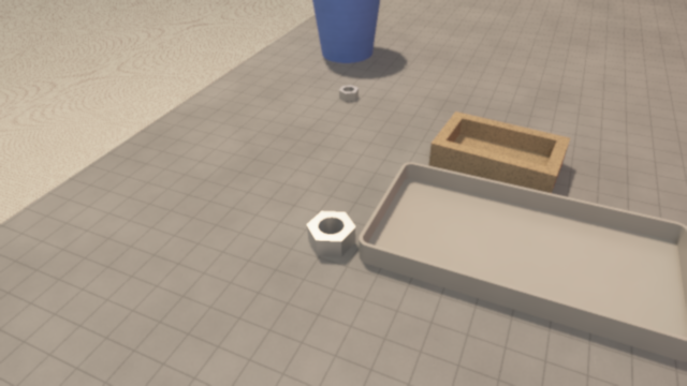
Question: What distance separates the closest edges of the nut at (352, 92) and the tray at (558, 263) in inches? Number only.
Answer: 5.1

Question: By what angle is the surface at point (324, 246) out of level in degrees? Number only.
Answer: 89

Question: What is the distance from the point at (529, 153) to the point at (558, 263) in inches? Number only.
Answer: 4.2

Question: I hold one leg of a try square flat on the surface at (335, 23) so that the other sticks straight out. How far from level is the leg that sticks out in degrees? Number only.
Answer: 7

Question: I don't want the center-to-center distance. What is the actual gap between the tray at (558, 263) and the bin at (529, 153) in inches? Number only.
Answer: 0.4

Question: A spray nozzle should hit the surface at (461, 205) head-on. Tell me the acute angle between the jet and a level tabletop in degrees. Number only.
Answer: 90

